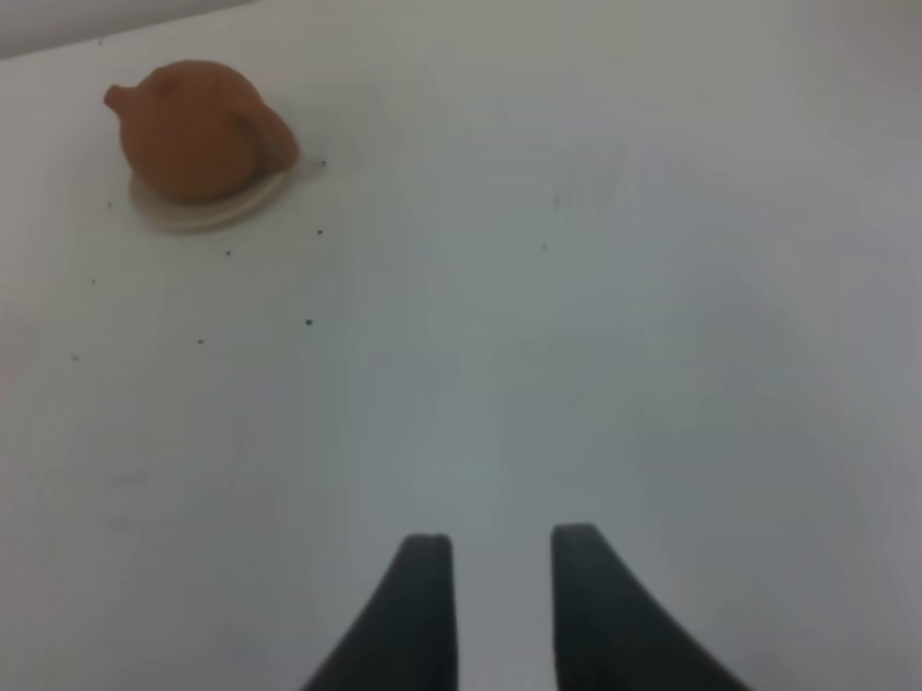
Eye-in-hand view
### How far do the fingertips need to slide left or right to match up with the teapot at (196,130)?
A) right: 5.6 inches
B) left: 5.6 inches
B

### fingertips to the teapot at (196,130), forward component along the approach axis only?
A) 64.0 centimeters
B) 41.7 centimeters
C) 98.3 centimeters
B

